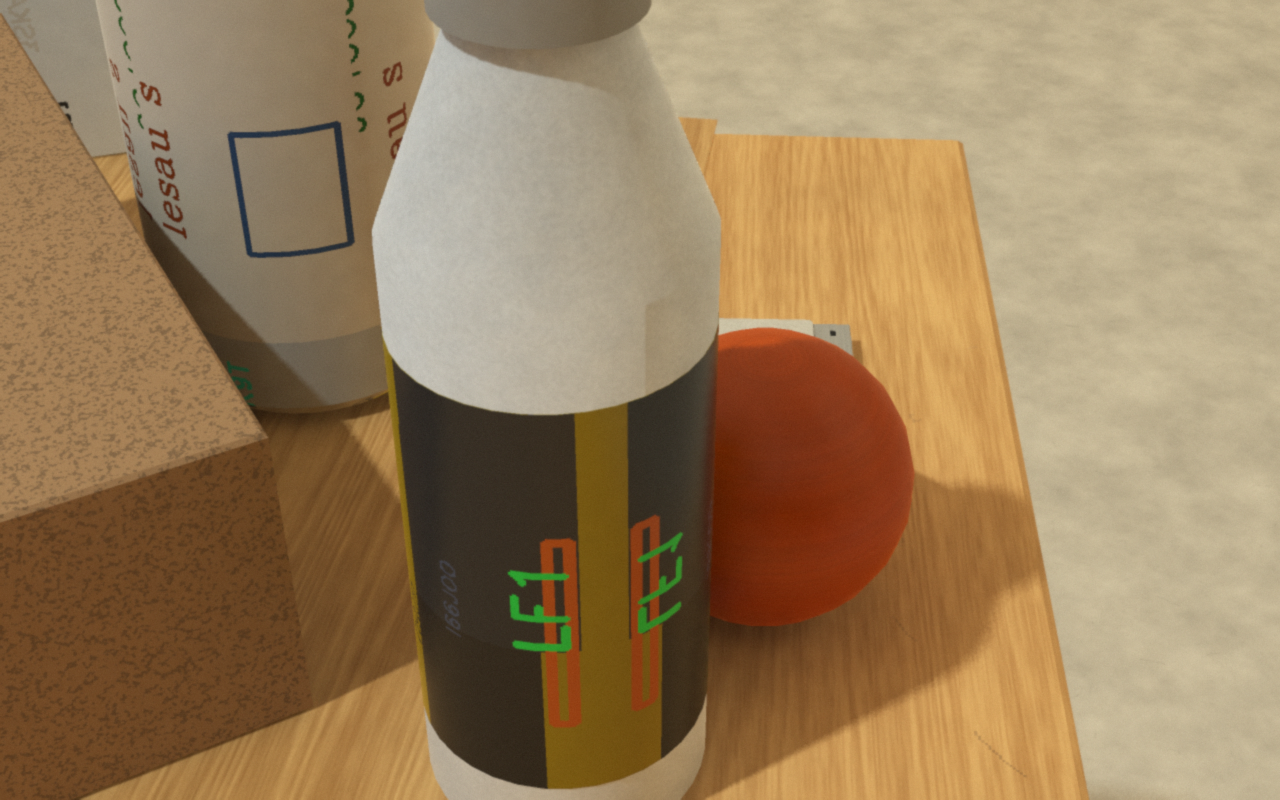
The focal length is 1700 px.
What's the depth of the ball at pixel (801, 478) in this frame (centimeters)? Spell it out. Answer: Thirty centimetres.
farther from camera: the point at (682, 469) or the point at (772, 645)? Answer: The point at (772, 645).
Which one is more distant from the lens: the point at (426, 477) or the point at (125, 199)? Answer: The point at (125, 199).
I want the depth gap: how far behind the point at (454, 96) is the point at (822, 197) (centimeters)? Spell it out. Answer: Twenty-five centimetres.
Estimate the camera's range to the point at (816, 498). Give it in centimeters. Spell it out. Answer: Thirty centimetres.
Can you estimate how far the point at (816, 498) is from the point at (454, 96) (centimeters)? Spell it out. Answer: Eleven centimetres.
